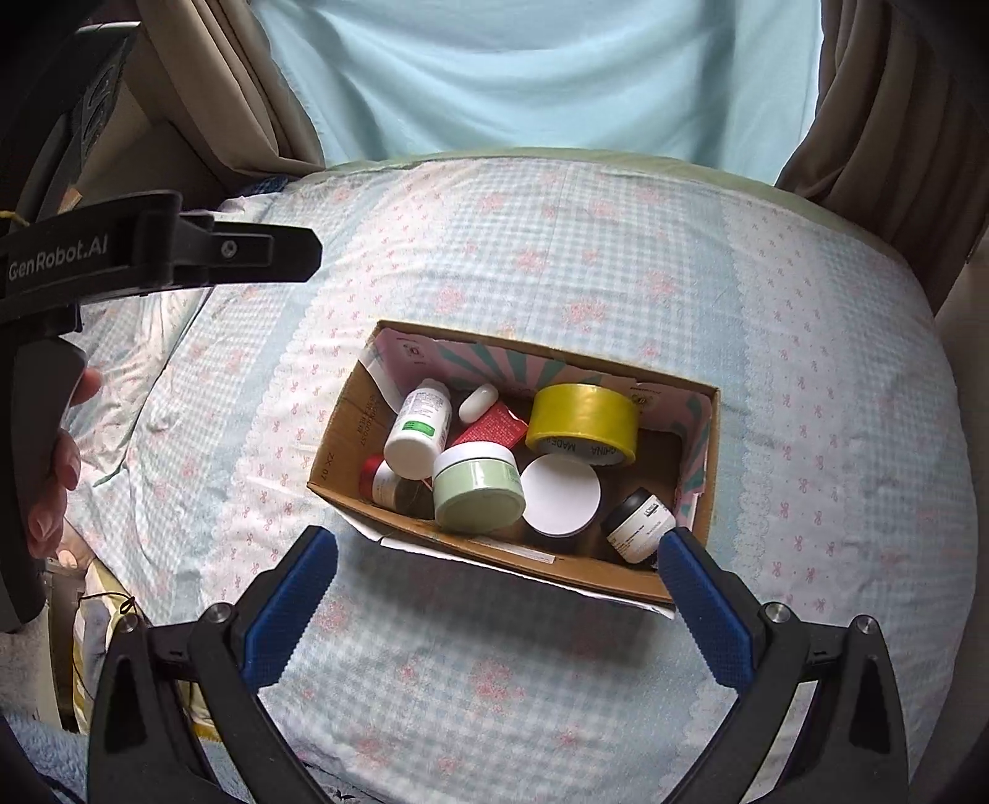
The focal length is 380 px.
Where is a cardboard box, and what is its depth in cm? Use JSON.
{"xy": [674, 464], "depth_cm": 33.0}
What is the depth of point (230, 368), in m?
0.51
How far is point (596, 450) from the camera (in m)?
0.30
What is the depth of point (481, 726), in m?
0.27
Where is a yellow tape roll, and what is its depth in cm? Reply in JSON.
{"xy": [588, 422], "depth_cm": 27.7}
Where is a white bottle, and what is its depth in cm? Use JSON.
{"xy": [417, 436], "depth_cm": 29.7}
